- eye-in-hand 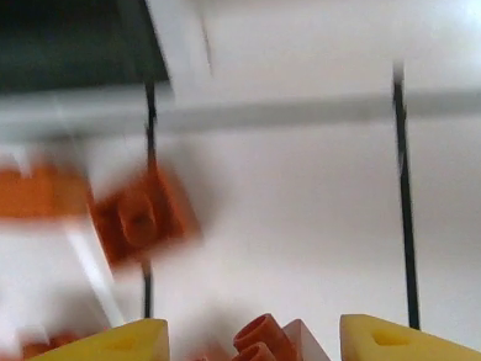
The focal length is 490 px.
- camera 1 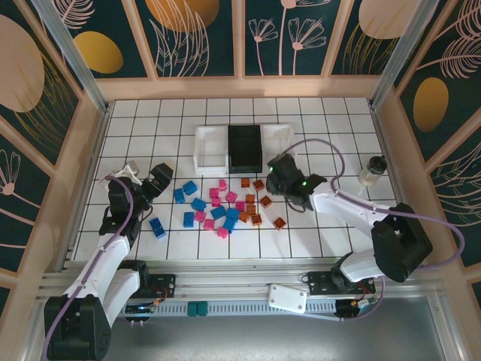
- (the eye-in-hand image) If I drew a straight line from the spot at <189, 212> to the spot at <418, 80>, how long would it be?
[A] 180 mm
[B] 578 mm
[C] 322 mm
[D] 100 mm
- [D]
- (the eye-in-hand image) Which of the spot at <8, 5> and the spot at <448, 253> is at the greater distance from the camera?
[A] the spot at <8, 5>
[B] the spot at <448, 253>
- [A]
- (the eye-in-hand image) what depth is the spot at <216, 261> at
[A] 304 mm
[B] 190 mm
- [B]
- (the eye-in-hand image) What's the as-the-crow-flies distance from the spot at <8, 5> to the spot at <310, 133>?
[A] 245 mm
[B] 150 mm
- [B]
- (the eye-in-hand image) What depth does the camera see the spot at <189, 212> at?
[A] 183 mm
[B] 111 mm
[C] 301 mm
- [A]
